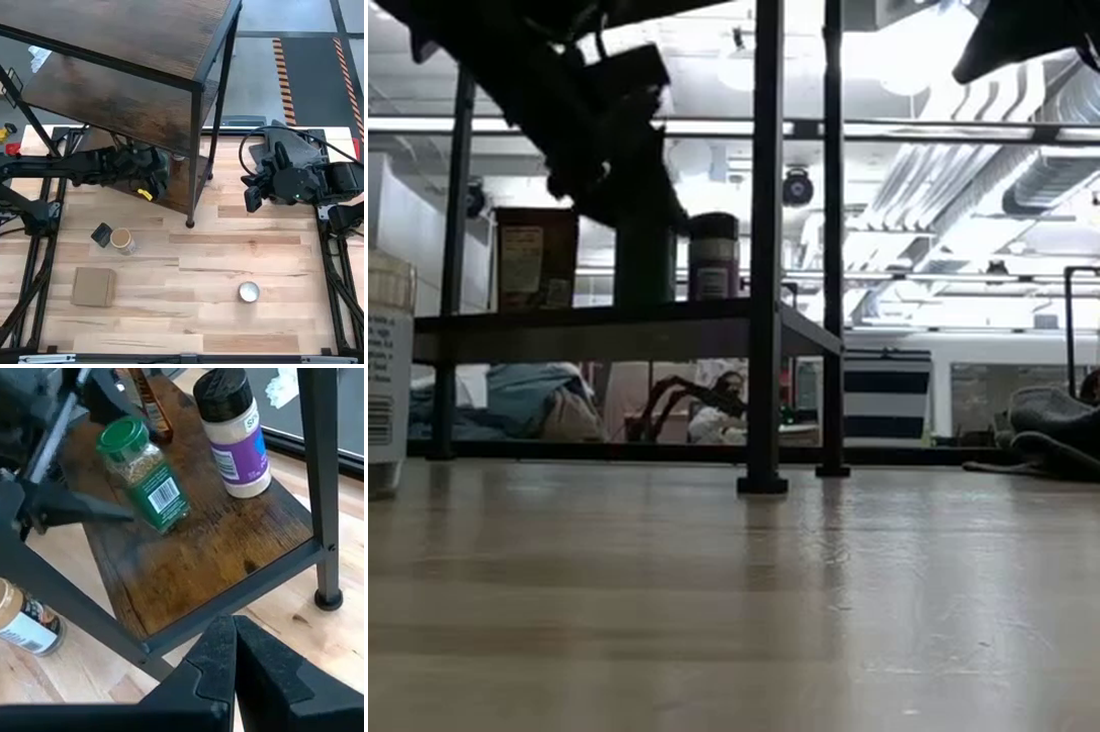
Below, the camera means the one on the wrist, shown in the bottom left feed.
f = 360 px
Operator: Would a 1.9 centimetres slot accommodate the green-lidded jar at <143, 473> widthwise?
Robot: no
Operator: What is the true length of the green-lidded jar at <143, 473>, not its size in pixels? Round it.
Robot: 11 centimetres
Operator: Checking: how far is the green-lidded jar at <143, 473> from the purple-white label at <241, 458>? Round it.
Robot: 9 centimetres
